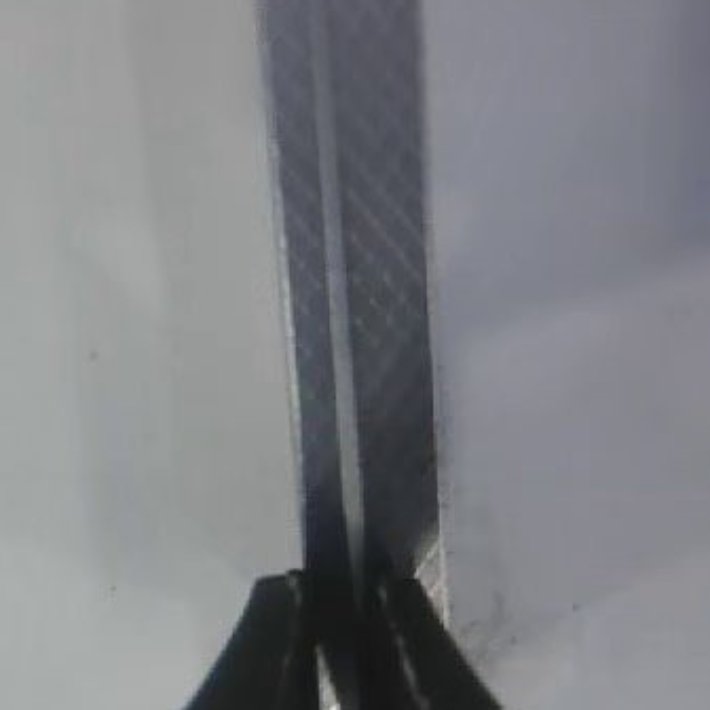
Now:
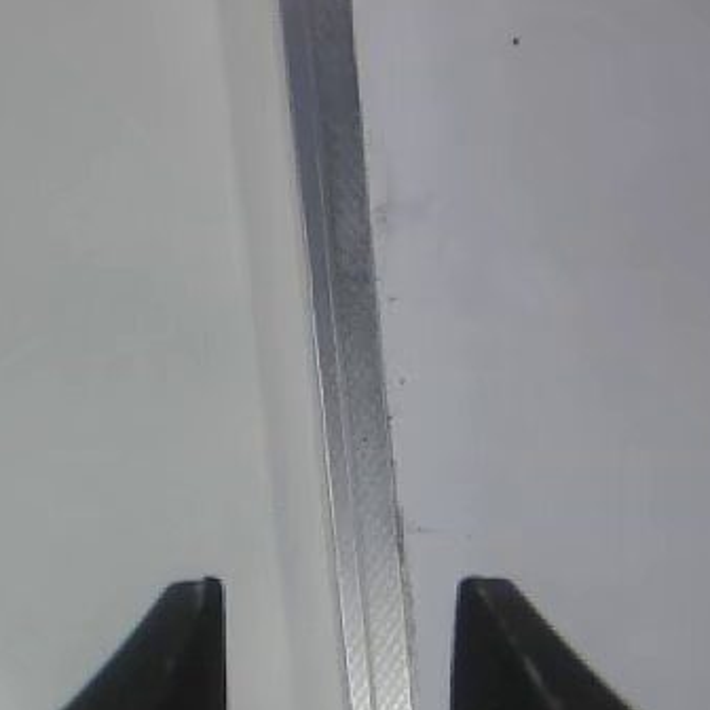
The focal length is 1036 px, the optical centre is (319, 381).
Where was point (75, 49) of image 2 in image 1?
out of view
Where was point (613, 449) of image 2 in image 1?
out of view
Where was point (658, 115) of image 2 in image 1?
out of view
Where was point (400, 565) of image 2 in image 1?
out of view
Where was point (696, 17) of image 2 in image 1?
out of view
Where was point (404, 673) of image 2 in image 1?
out of view
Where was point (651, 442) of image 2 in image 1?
out of view
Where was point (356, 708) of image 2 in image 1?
out of view
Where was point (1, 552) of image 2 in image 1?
out of view
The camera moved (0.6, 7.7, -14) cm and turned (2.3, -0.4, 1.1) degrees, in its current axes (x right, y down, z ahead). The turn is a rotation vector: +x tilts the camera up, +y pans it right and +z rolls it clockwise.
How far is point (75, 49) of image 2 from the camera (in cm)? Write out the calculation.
Match in image 1: out of view, so can't triangulate
Depth by eye ≈ 27.7 cm
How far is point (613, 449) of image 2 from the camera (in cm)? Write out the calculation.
Match in image 1: out of view, so can't triangulate
Depth by eye ≈ 29.4 cm
